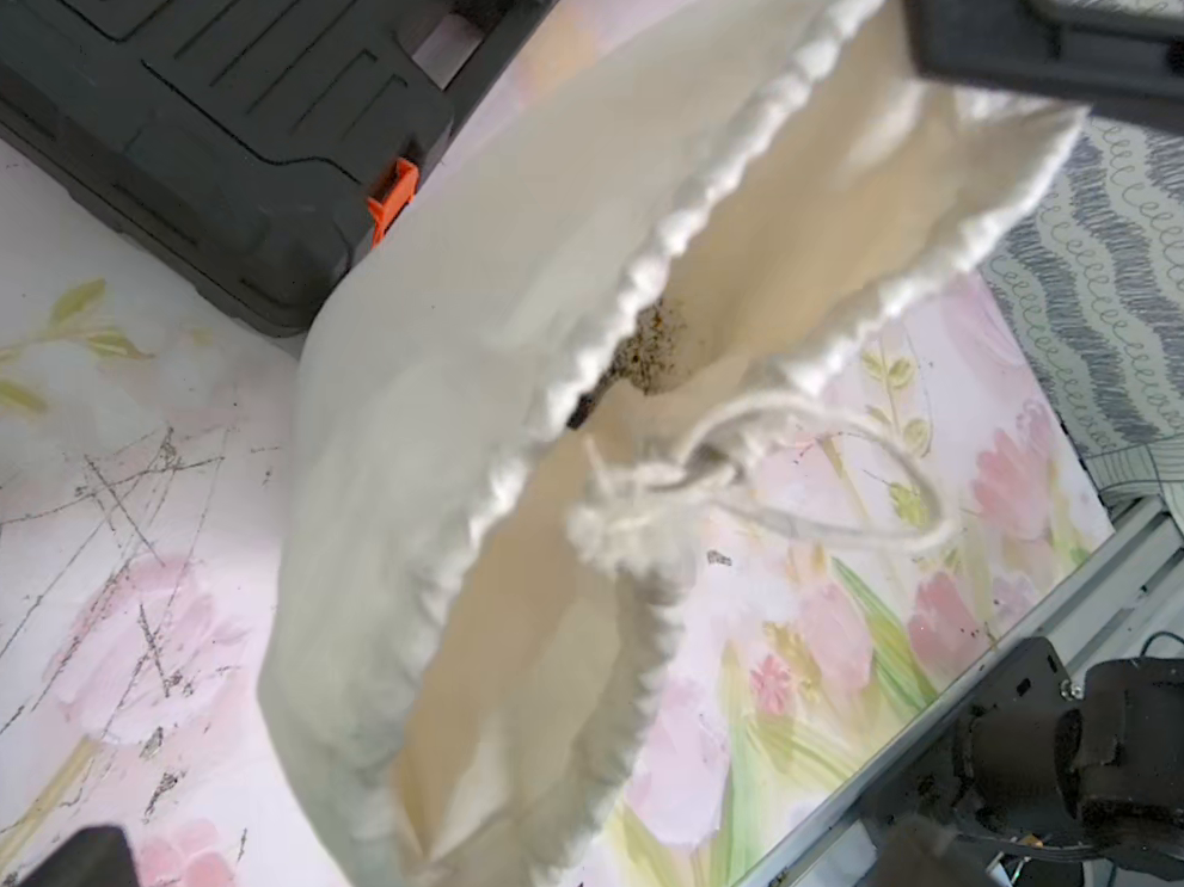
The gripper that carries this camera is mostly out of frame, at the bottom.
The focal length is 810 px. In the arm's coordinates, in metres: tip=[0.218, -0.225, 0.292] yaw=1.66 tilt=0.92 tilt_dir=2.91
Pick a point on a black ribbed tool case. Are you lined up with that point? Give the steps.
Black ribbed tool case: pixel (203, 26)
Spot straight below the gripper: (251, 794)
Error right in the image ~ -0.060 m
Error up in the image ~ 0.279 m
Image right, in the arm's axes = (cos(yaw), sin(yaw)) = (cos(1.66), sin(1.66)) = (-0.089, 0.996)
Image up, in the arm's axes = (-sin(yaw), cos(yaw)) = (-0.996, -0.089)
Move = error right * image right + error up * image up = -0.060 * (-0.089, 0.996) + 0.279 * (-0.996, -0.089) = (-0.273, -0.085) m
New position = tip + move = (0.218, -0.225) + (-0.273, -0.085) = (-0.055, -0.310) m
Length of the move = sqrt((-0.273)**2 + (-0.085)**2) = 0.286 m
Lined up (within 0.02 m)? 0.286 >= 0.02, so no
